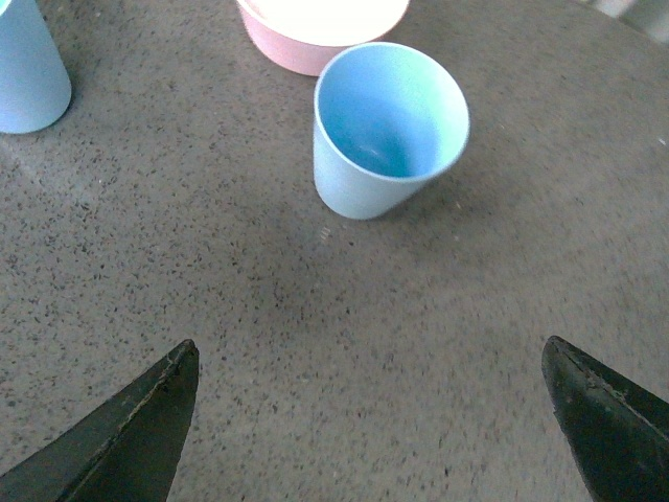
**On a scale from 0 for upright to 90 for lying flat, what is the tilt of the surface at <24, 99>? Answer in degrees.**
7

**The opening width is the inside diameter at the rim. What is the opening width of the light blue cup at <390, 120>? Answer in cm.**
7.2

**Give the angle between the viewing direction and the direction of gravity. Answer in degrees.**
20

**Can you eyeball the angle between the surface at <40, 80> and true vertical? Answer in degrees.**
6

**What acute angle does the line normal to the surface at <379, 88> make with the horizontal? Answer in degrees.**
15

